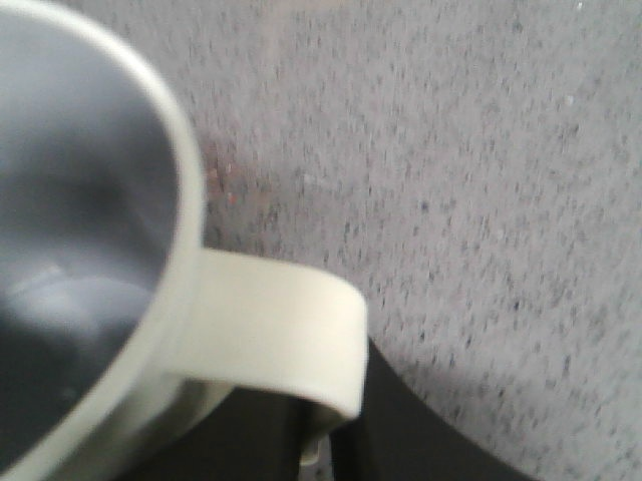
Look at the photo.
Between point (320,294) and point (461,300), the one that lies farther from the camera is point (461,300).
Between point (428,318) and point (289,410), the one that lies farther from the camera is point (428,318).
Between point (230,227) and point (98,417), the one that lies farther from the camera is point (230,227).
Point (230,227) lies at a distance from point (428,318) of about 77 mm.
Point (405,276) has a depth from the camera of 179 mm.
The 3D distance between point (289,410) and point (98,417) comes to 28 mm.
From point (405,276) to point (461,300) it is 22 mm.
